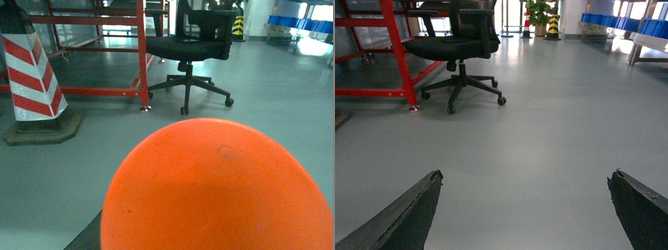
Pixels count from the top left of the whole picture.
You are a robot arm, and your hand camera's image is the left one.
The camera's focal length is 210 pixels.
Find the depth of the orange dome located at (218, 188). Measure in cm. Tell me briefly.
The orange dome located at (218, 188) has a depth from the camera of 7.1 cm.
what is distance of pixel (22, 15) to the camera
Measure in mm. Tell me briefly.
Pixel (22, 15) appears at a camera distance of 945 mm.
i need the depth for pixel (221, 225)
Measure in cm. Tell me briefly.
Pixel (221, 225) is at a depth of 6.5 cm.
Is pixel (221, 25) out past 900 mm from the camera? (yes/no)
yes
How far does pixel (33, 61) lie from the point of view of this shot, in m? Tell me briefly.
The distance from the camera to pixel (33, 61) is 1.002 m.
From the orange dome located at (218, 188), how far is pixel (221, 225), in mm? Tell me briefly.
Measured in 3D, the distance from the orange dome located at (218, 188) to pixel (221, 225) is 12 mm.
